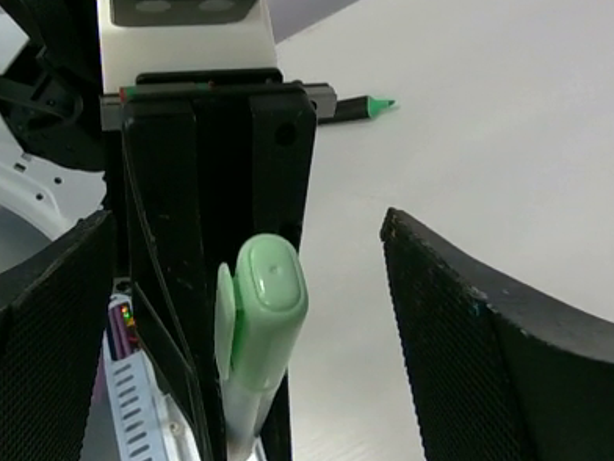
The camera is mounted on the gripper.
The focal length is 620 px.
[request] How far are the tips of the gripper jaws from the capped pen at [267, 312]?
[reply] About 2.9 cm straight-line.
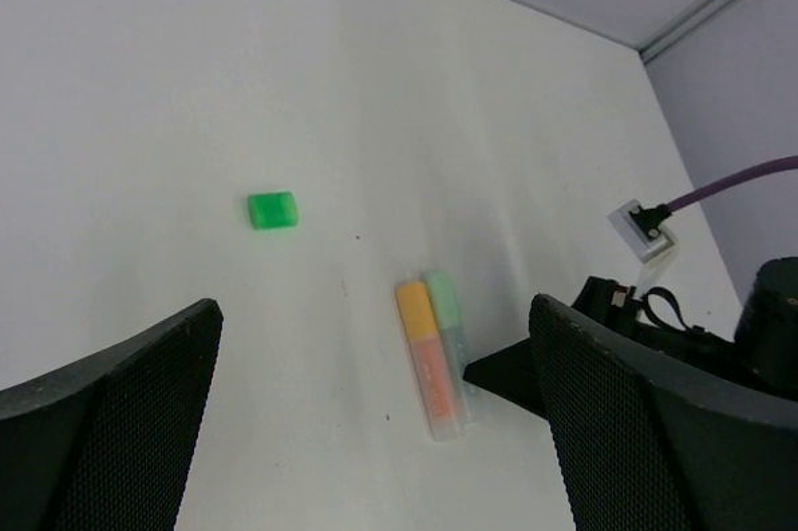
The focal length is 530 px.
[request] How far are the tips of the gripper jaws from the green cap?
[reply] About 24.0 cm straight-line.
